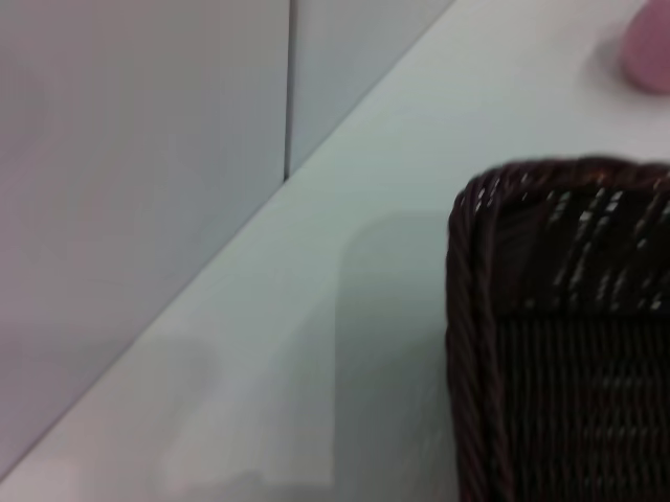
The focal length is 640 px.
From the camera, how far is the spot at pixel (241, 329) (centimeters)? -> ~32 centimeters
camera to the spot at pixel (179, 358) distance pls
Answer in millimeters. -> ~314 millimeters
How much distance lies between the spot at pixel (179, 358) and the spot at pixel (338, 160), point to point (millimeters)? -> ~146 millimeters
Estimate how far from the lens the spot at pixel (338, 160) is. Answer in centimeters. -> ~37 centimeters
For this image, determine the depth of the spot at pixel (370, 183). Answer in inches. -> ~15 inches
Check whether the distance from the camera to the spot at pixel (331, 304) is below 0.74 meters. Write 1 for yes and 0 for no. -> 1
